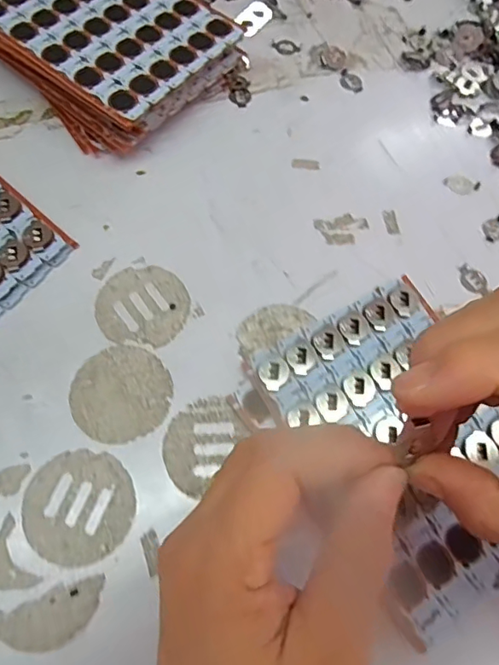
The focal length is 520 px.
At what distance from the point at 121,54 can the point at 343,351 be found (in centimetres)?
23.7

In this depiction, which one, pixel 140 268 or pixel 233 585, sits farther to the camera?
pixel 140 268

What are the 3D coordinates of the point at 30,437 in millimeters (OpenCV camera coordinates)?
(-115, 55, 270)

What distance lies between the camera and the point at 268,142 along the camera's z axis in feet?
1.182

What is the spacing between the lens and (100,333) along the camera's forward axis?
0.296 m

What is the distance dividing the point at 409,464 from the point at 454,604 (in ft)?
0.376

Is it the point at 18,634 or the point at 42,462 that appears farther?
the point at 42,462

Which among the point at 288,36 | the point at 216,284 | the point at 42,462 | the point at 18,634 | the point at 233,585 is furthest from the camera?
the point at 288,36

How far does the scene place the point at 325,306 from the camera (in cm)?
31.3

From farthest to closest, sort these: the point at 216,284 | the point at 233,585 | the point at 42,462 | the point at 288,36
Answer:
the point at 288,36 > the point at 216,284 > the point at 42,462 > the point at 233,585

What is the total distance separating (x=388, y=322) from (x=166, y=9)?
0.260 metres

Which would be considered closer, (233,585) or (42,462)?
(233,585)

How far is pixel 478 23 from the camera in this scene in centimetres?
40.9

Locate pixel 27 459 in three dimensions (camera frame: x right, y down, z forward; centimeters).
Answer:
(-11.4, 6.6, 26.6)

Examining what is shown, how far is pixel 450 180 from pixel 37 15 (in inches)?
11.93

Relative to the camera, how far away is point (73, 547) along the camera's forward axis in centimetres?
25.2

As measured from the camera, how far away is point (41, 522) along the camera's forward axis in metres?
0.255

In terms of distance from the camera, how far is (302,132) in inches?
14.39

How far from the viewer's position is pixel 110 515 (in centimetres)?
26.0

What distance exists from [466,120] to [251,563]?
355mm

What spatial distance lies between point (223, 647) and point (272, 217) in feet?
0.816

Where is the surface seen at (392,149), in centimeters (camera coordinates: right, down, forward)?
(10.2, -13.0, 36.5)

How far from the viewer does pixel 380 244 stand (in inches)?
13.16
